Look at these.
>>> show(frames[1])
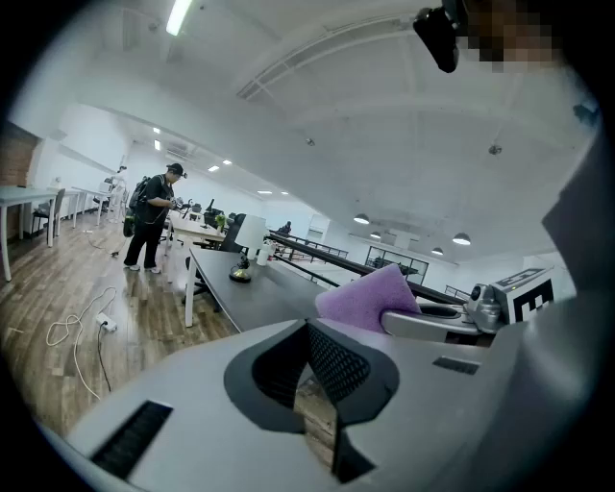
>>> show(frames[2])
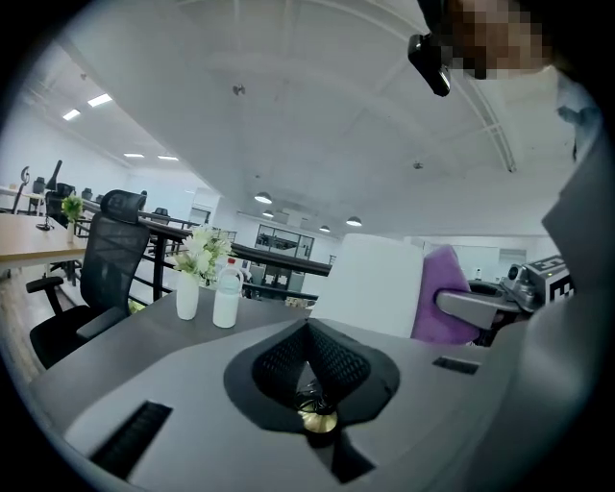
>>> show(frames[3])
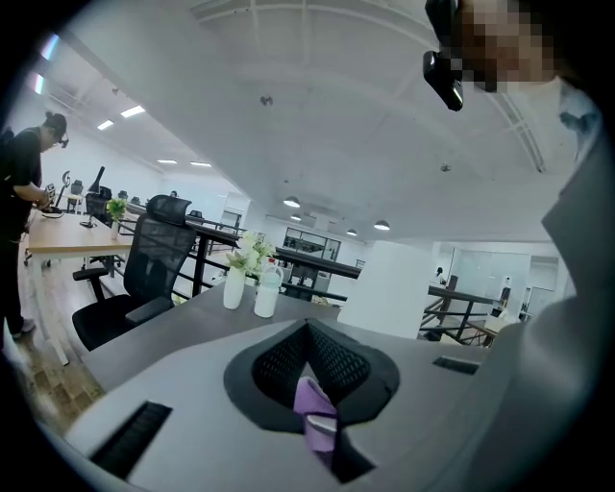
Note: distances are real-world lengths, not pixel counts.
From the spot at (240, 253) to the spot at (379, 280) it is 450 millimeters.
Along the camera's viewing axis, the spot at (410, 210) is 4167 millimeters out.
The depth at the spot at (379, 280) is 217 millimeters.
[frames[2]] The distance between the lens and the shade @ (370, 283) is 149 millimeters.
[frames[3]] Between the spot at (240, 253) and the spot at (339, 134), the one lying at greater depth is the spot at (339, 134).
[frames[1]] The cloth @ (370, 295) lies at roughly 160 millimeters from the camera.
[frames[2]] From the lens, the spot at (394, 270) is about 147 millimeters away.
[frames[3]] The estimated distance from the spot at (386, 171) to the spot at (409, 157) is 728 millimeters.
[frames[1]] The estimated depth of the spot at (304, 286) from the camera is 1042 millimeters.
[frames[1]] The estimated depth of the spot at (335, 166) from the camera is 3799 millimeters.
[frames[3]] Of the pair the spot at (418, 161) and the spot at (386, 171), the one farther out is the spot at (386, 171).
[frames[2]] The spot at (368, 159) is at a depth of 2901 millimeters.
